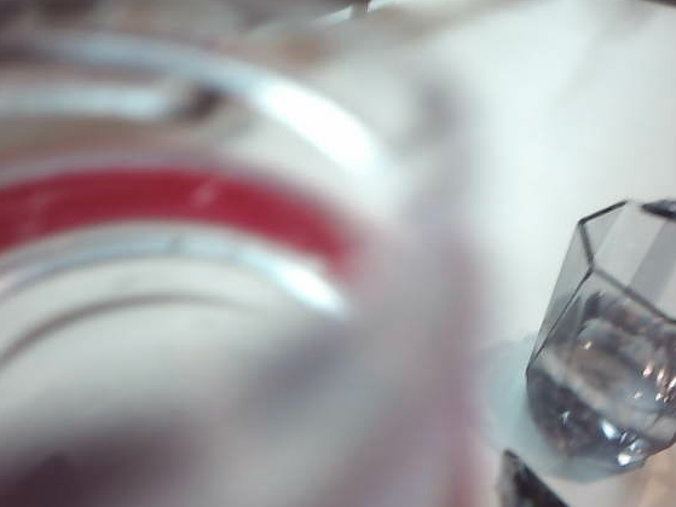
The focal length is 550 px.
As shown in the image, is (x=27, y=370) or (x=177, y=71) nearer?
(x=27, y=370)

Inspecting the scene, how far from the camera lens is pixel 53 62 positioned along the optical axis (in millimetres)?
469

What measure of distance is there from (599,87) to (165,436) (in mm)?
588

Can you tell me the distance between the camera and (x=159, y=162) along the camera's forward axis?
43.6 cm

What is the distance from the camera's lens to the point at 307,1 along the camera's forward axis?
2.158ft

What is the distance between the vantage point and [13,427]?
0.257 metres

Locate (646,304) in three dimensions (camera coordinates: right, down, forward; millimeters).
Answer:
(109, 18, 196)

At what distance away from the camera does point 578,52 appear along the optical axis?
709mm

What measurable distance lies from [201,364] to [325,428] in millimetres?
75

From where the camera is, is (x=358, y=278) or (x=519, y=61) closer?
(x=358, y=278)

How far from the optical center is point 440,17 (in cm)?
77.5

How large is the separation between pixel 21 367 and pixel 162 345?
2.76 inches

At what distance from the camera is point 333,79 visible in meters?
0.586

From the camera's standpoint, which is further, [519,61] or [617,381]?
[519,61]

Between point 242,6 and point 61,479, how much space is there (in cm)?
50.3

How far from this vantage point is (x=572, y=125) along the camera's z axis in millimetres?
543

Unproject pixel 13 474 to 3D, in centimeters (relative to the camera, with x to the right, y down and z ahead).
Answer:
(-14.1, 9.7, 24.0)

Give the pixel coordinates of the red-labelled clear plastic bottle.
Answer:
(157, 327)
